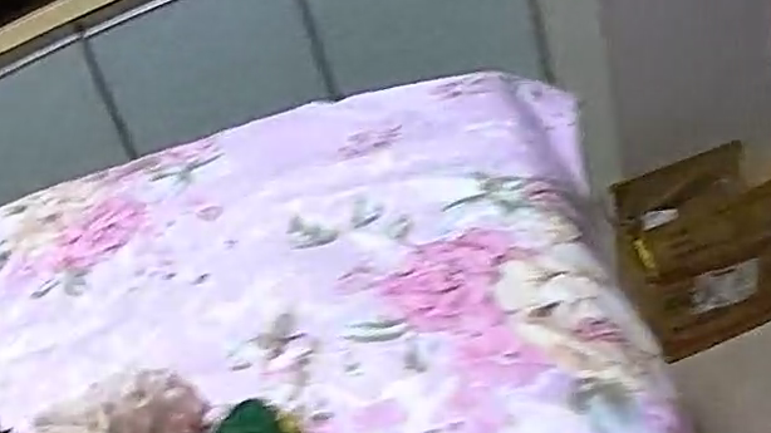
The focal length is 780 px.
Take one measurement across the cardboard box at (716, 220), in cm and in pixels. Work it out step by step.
Physical span ≈ 30.0 cm
Edges: (693, 156), (755, 325)
Span in pixels = √((755 - 693)² + (325 - 156)²) = 180 px
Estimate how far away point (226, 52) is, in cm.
117.3
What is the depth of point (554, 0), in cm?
120.5
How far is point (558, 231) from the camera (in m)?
0.401
